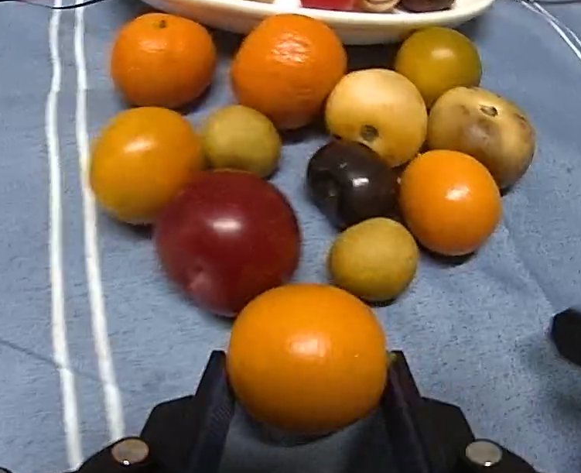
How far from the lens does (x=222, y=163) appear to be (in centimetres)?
16.0

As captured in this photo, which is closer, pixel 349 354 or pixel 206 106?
pixel 349 354

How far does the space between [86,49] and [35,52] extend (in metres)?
0.029

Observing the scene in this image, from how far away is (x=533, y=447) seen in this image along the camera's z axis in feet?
0.410

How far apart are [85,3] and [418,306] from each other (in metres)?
0.234

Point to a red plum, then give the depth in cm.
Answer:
(228,242), 11.9 cm

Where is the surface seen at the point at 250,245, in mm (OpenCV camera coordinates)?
(-10, 2, 121)

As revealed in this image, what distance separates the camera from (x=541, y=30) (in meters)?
0.265

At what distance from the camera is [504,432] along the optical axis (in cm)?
12.7

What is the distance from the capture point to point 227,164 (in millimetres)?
160

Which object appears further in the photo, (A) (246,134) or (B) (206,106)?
(B) (206,106)

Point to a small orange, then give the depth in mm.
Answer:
(307,358), 98 mm

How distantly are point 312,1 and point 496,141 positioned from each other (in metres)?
0.114

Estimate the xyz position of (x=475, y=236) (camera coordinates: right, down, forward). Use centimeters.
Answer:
(6.0, 0.0, 14.8)

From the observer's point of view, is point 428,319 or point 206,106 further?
point 206,106

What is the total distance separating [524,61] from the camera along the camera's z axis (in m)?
0.241

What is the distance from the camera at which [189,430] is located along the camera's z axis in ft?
0.282

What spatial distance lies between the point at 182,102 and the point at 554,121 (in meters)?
0.182

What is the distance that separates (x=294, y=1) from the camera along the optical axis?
23.5 centimetres
